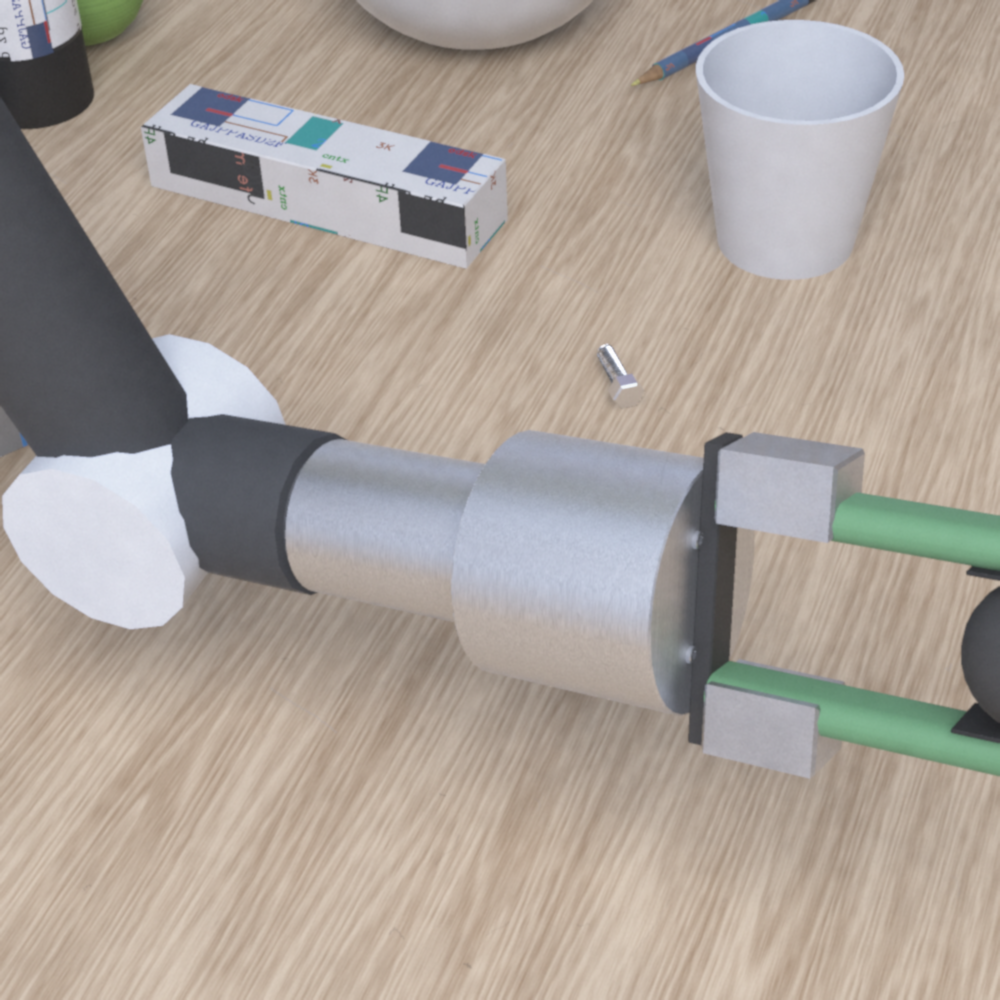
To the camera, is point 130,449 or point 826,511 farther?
point 130,449

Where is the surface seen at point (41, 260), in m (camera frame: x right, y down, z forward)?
(-0.134, -0.070, 0.558)

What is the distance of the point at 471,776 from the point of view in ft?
2.180

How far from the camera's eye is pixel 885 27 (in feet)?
3.425

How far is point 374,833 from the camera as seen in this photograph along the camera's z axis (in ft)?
2.124

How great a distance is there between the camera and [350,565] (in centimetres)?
57.5

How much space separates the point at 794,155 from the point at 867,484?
15.1cm

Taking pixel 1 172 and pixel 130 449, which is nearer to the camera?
pixel 1 172

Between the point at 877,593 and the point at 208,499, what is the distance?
26.9 cm

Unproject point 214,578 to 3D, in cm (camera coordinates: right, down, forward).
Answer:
(-11.1, 3.0, 74.1)

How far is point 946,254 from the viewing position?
88.5 cm

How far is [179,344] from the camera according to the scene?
63.9cm

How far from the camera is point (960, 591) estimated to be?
72.3 cm

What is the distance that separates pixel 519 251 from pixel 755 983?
1.338 ft

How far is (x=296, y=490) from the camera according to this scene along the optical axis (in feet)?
1.912

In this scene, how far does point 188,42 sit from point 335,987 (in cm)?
62.1

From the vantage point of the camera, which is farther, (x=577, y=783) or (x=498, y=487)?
(x=577, y=783)
